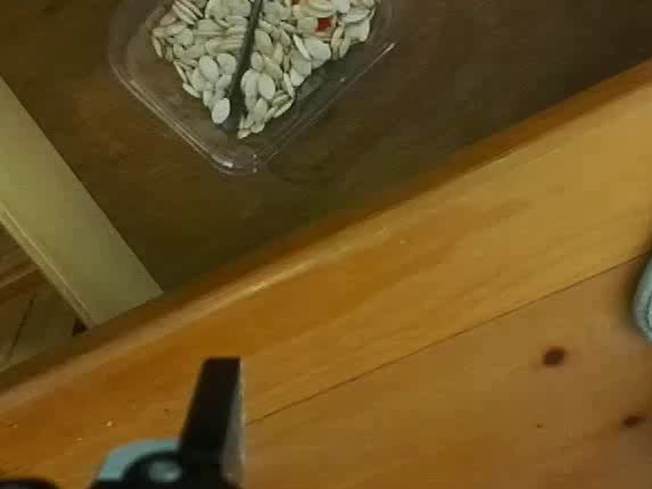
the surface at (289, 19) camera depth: 52.5 cm
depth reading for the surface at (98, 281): 52.5 cm
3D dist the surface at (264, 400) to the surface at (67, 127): 23.0 cm
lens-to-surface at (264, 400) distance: 48.4 cm
